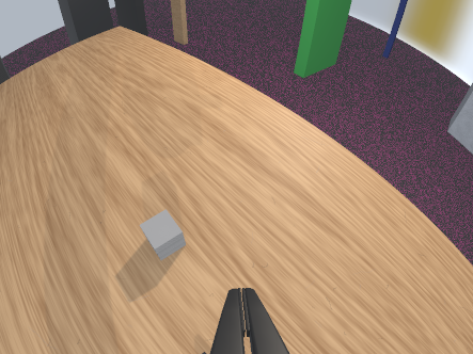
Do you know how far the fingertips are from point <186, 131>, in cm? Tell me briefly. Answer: 21.9 cm, roughly.
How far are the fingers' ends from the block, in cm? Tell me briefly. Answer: 8.9 cm away.
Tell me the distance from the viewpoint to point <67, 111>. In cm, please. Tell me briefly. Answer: Close to 33.7 cm.
